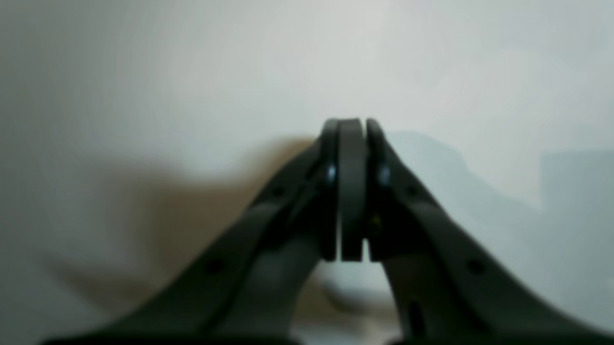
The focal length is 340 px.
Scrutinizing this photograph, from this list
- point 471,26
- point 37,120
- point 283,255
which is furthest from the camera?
point 37,120

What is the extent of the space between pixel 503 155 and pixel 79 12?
0.25 metres

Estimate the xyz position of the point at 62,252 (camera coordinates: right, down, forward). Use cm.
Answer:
(-18.3, 6.0, 28.0)

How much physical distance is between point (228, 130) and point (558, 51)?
149 millimetres

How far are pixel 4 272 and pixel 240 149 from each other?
0.941 ft

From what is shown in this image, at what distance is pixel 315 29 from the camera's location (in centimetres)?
14.3

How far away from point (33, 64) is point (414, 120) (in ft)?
0.85

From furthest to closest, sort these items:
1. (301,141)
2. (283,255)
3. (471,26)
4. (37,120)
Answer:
(37,120) > (301,141) > (471,26) > (283,255)

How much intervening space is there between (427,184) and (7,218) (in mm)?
337

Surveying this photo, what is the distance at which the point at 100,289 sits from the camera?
273 mm

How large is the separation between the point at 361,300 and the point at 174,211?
12.6 centimetres

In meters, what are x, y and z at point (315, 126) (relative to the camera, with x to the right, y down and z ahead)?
(0.005, -0.021, 0.154)

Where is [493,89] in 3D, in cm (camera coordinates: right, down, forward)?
(6.7, -3.0, 11.2)

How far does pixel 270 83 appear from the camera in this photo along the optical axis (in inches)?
6.35

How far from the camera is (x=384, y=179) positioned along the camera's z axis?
0.292 ft

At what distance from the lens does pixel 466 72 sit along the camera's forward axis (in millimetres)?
116

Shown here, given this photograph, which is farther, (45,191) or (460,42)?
(45,191)

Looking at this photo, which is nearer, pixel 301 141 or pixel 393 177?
pixel 393 177

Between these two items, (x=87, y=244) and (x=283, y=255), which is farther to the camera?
(x=87, y=244)

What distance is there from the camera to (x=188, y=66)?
0.603ft

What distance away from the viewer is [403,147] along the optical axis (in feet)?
0.44

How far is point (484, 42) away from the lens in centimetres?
11.0

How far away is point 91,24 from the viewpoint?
21.2cm
